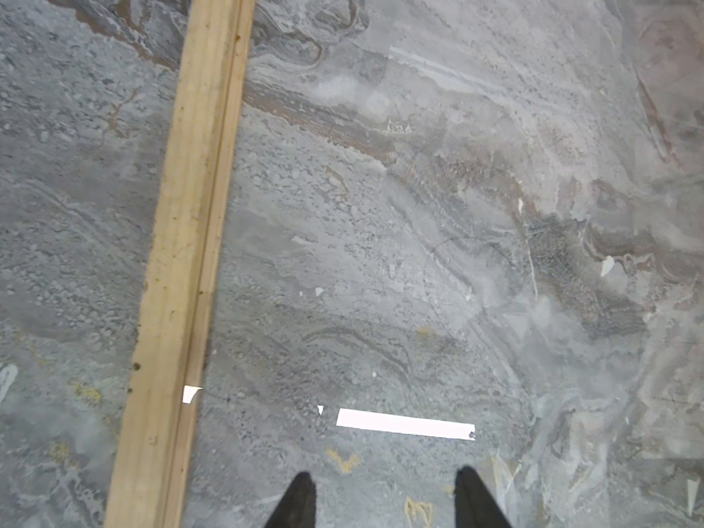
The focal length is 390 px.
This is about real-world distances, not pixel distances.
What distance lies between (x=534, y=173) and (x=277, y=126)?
0.430ft

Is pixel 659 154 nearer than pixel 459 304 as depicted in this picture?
No

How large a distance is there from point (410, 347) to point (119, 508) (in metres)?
0.115

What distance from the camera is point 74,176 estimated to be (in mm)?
152

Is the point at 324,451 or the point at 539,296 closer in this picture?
the point at 324,451

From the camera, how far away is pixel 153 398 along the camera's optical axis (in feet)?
0.434

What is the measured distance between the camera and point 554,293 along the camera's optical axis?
0.193 metres

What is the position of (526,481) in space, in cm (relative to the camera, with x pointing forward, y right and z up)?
(17.9, 8.6, -9.9)

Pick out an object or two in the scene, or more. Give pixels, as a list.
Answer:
- clear pane [440,215]

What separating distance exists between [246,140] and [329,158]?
0.113ft

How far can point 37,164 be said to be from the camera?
15.0 cm

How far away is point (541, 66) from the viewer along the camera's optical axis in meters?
0.205

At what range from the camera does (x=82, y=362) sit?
0.146 m

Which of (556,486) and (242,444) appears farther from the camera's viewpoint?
(556,486)

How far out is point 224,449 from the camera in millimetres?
153

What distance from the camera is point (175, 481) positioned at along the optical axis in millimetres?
142

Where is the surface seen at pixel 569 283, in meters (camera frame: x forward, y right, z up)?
(0.196, 0.116, -0.010)

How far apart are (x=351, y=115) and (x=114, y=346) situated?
129mm
